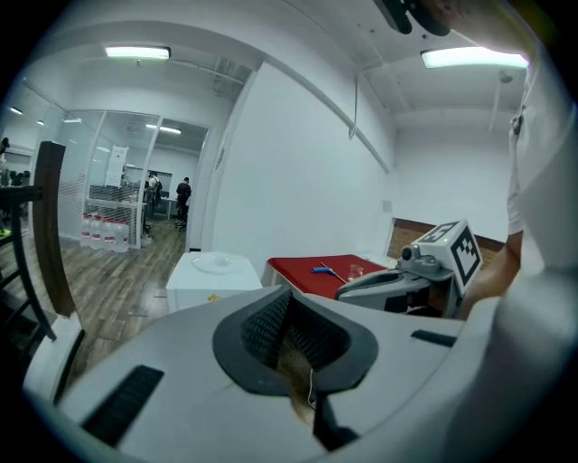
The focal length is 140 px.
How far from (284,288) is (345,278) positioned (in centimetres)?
87.2

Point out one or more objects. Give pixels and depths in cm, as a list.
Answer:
- white box (212, 272): 40.2 cm

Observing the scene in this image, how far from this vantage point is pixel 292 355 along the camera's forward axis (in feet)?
2.932

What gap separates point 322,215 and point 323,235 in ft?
0.626

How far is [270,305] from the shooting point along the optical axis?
7.7 cm

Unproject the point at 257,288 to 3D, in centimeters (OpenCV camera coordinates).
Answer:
(-10.3, 19.3, 41.8)

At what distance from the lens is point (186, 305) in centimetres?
31.0

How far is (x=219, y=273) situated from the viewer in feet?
1.357

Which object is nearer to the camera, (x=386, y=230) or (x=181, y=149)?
(x=386, y=230)

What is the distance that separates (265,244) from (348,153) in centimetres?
119.8

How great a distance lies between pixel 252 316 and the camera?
62 mm

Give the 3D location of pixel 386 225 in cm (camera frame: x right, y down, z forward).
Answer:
(165.2, -5.5, 202.9)

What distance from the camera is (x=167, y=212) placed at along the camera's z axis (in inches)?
151.97

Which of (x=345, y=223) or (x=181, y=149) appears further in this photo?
(x=181, y=149)

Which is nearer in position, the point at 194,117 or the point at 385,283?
the point at 385,283

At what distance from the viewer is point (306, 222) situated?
42.35 inches

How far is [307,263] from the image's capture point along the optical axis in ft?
3.270

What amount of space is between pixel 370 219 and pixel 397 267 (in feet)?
6.298
